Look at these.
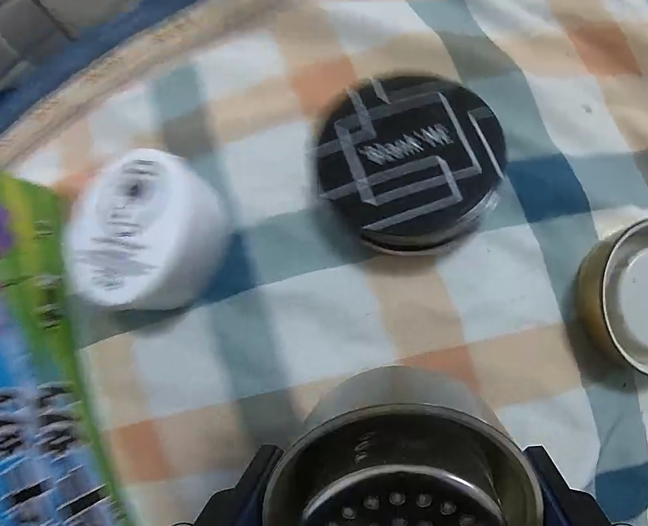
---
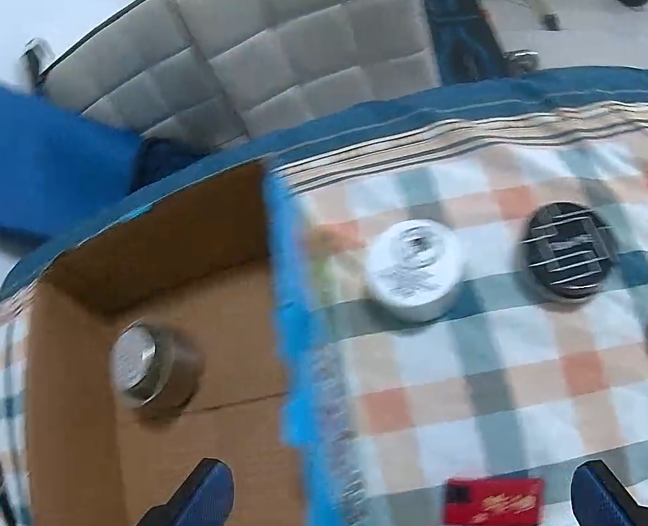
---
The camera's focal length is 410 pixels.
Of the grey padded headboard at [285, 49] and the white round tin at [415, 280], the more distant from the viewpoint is the grey padded headboard.
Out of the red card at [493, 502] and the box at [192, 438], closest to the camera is the red card.
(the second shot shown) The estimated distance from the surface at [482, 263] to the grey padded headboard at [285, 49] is 59 cm.
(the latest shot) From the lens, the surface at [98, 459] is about 31 cm away.
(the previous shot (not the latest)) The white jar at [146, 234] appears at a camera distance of 17 cm.
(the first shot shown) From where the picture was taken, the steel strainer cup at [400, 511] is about 7 cm away.
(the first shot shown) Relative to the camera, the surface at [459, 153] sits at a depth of 15 cm.
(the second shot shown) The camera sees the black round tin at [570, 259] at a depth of 25 cm.
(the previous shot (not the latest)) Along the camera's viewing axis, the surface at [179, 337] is 19 cm out.
